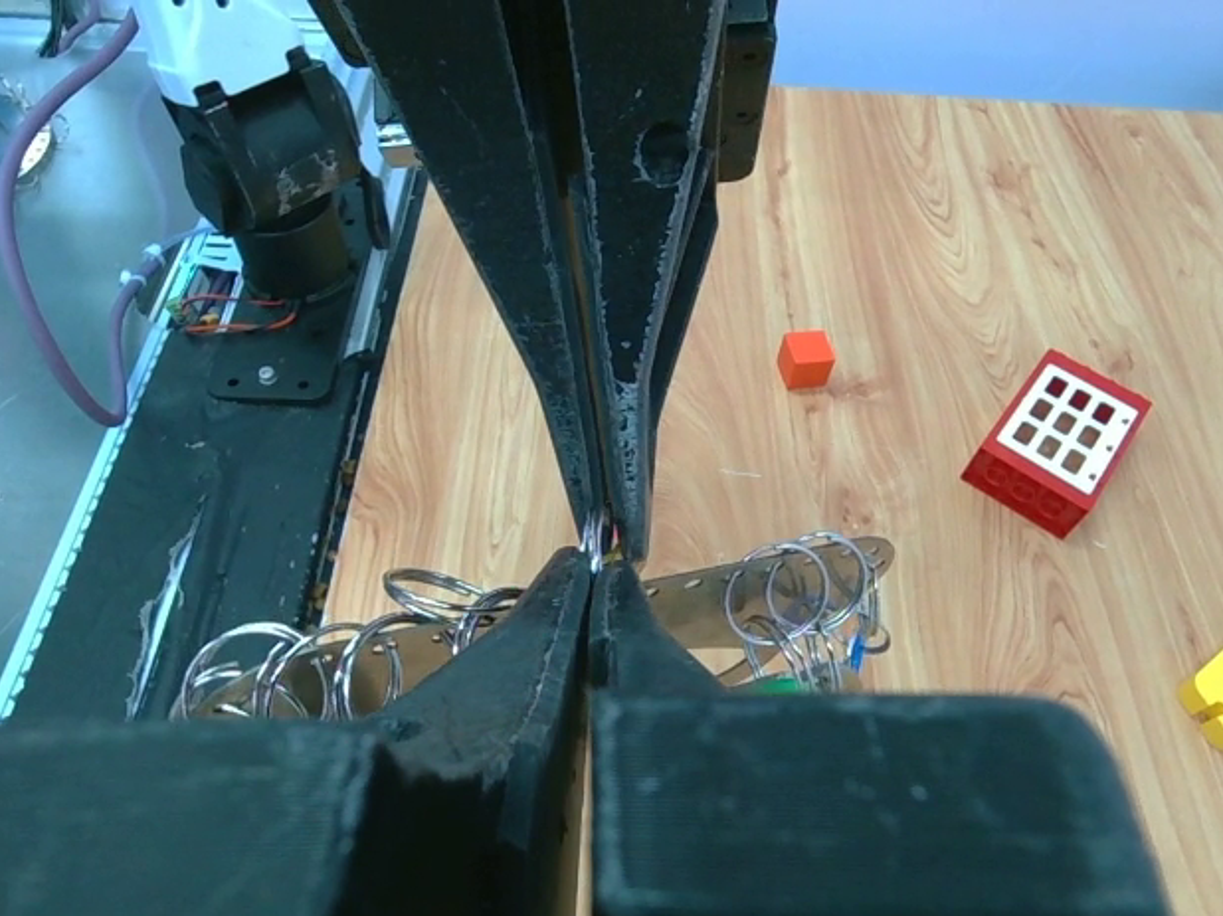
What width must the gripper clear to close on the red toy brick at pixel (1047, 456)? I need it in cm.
Something like 6.4 cm.

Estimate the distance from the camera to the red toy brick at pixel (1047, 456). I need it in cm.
It's about 45.5 cm away.

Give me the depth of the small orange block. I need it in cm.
I'd estimate 49.9 cm.

